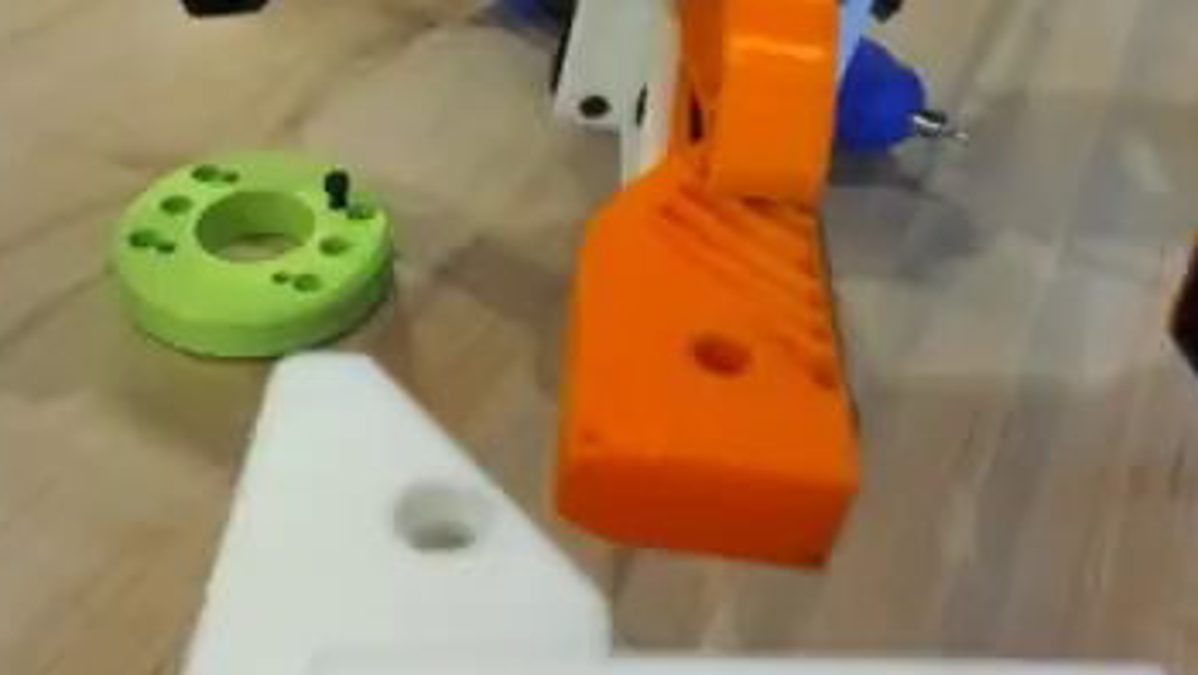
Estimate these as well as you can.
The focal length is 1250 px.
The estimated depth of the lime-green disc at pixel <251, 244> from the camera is 43 cm.
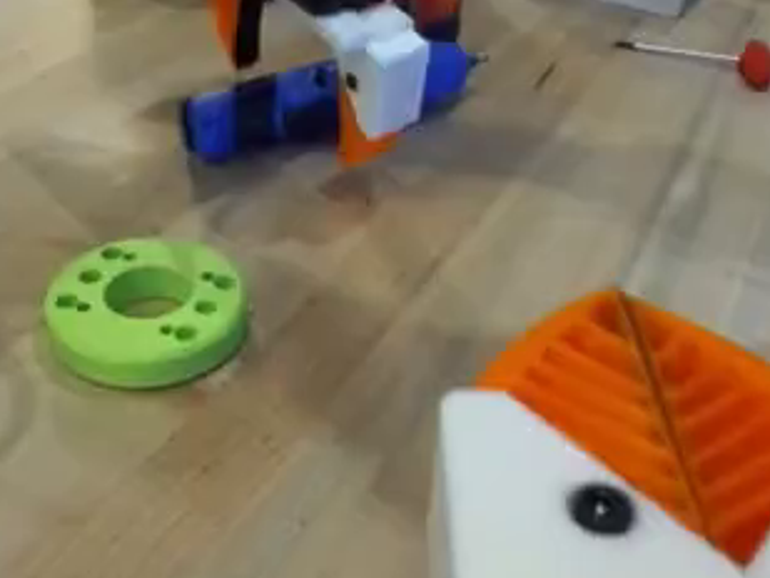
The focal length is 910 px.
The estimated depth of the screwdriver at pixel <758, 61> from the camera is 70 cm.
